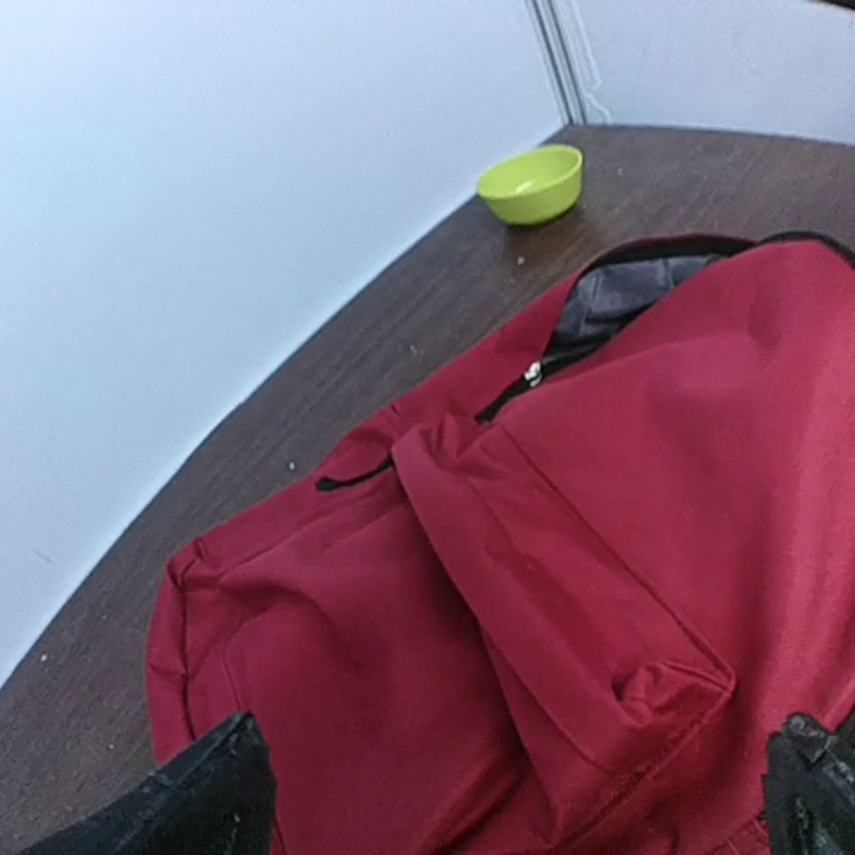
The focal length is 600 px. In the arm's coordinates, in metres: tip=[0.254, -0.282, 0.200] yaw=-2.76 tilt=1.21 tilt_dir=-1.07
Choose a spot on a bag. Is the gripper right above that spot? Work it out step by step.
Bag: at (661, 526)
Going straight down, the gripper lands at: (607, 824)
Offset right in the picture ≈ 0.029 m
Offset up in the picture ≈ 0.106 m
Picture right, in the arm's axes = (cos(yaw), sin(yaw)) = (cos(-2.76), sin(-2.76)) = (-0.928, -0.372)
Picture up, in the arm's axes = (-sin(yaw), cos(yaw)) = (0.372, -0.928)
Move = offset right × picture right + offset up × picture up = 0.029 × (-0.928, -0.372) + 0.106 × (0.372, -0.928) = (0.013, -0.109) m
Target = tip + move = (0.254, -0.282) + (0.013, -0.109) = (0.267, -0.391) m
Length of the move = √(0.013² + (-0.109)²) = 0.110 m
Lined up (within 0.02 m)? 0.110 ≥ 0.02, so no
